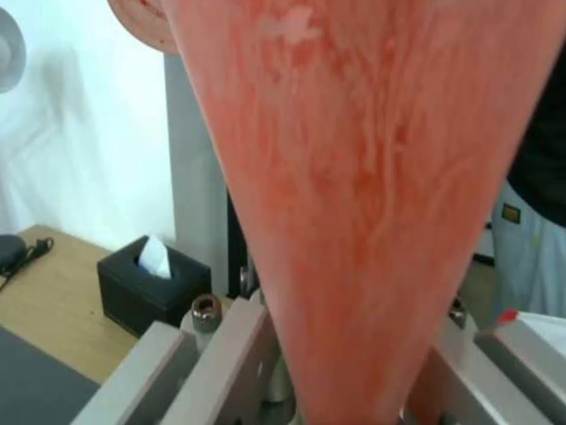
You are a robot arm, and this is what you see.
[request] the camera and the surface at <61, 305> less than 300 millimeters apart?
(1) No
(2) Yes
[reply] 1
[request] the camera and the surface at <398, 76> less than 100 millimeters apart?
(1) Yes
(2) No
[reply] 1
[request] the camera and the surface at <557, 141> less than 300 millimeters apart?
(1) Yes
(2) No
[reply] 2
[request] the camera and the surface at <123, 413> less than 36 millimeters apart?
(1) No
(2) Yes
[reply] 1
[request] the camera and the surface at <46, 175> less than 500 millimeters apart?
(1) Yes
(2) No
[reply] 2
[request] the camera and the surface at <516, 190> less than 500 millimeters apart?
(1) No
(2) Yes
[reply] 1
